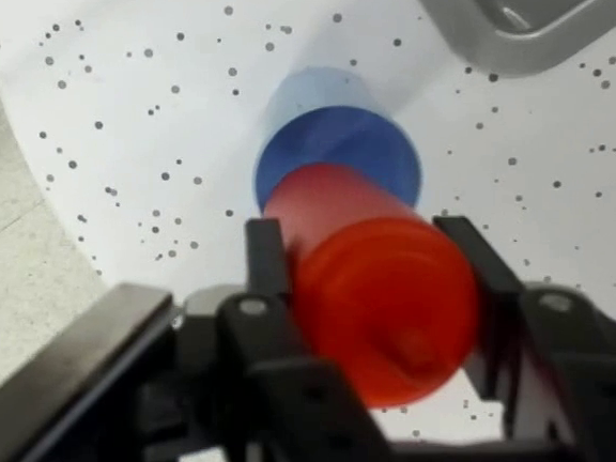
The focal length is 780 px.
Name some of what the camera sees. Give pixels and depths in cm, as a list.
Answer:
- light-blue cup (342,137): 21.6 cm
- red sauce bottle (388,310): 14.0 cm

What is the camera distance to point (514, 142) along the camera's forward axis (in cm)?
28.1

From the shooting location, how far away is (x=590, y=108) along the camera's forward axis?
0.277 metres

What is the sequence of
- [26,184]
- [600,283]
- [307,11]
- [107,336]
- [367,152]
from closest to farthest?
[107,336]
[367,152]
[307,11]
[600,283]
[26,184]

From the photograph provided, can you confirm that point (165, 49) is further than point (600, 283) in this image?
No

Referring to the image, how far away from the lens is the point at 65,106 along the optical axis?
275mm

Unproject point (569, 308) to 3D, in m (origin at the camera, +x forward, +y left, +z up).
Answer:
(0.131, -0.041, -0.012)

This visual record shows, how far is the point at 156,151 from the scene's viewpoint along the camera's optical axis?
282 mm

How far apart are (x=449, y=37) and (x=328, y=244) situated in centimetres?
14.5

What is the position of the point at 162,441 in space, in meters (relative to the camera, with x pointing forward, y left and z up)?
(0.118, 0.022, -0.031)

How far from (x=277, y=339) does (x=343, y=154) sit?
0.106 meters

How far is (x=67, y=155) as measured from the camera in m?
0.283

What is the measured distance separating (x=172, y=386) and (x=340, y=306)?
0.117 feet

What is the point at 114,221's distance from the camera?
0.293 metres

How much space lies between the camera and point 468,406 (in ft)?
1.049

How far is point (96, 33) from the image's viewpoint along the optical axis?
0.265m

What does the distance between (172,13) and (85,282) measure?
0.696 m
